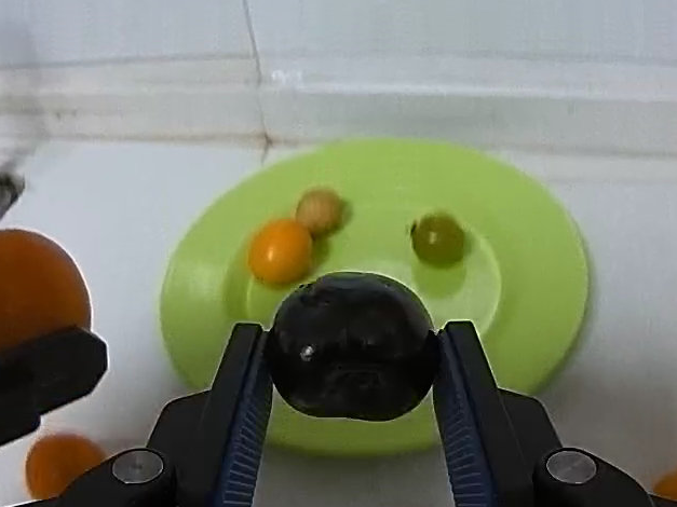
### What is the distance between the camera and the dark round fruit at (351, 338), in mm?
110 millimetres

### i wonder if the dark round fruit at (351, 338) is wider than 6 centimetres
No

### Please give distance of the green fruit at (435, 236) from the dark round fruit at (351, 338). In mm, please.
233 millimetres

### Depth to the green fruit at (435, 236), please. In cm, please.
33.9 centimetres

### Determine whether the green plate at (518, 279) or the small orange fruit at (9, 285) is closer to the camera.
The small orange fruit

